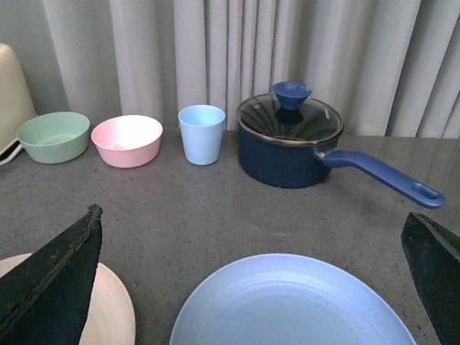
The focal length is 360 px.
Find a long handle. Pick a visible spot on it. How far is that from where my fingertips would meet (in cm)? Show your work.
Where the fingertips would meet: pixel (247, 223), depth ≈ 10.0 cm
Long handle: pixel (412, 189), depth ≈ 41.2 cm
Forward = object depth − fingertip depth = 41.2 − 10.0 = 31.2 cm
Right of the fingertips ≈ 21.3 cm
Down from the fingertips ≈ 3.2 cm
Straight-line distance = √(forward² + right² + down²) = √(31.2² + 21.3² + 3.2²) = 37.9 cm
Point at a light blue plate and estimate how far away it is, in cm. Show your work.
Location: (268, 305)
Opposite edges: (183, 304), (388, 304)
Apparent span = 388 − 183 = 205 px
True span ≈ 20.0 cm
Distance from the camera = focal length × true span ÷ apparent span = 360 × 20.0 ÷ 205 = 35.1 cm
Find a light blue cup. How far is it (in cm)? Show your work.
Location: (202, 145)
Opposite edges: (182, 135), (222, 135)
Apparent span = 222 − 182 = 40 px
True span ≈ 6.3 cm
Distance from the camera = focal length × true span ÷ apparent span = 360 × 6.3 ÷ 40 = 56.7 cm
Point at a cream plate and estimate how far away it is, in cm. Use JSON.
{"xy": [108, 335], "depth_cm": 33.1}
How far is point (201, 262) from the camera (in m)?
0.429
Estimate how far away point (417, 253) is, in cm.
9.3
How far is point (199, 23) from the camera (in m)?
0.582
